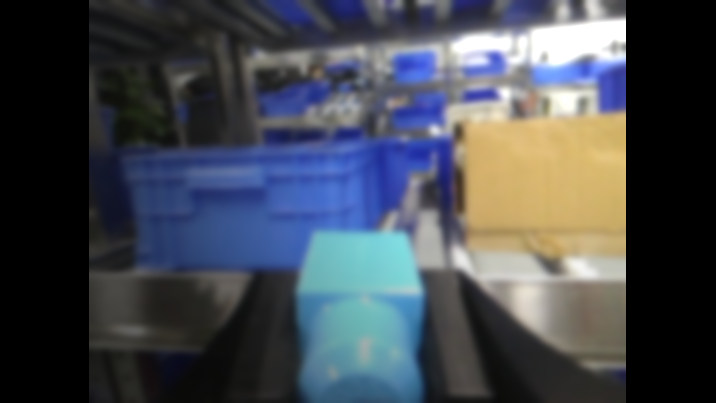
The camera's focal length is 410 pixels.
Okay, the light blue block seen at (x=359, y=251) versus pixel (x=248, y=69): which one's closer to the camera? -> light blue block seen at (x=359, y=251)
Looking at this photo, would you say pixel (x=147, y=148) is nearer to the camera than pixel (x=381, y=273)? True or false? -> false
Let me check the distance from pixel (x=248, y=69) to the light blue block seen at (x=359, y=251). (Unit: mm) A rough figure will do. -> 1192
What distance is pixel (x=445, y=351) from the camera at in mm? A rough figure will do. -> 82
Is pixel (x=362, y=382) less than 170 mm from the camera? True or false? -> true
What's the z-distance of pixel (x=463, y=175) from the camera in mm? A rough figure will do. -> 593
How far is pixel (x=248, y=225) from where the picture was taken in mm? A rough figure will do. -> 552
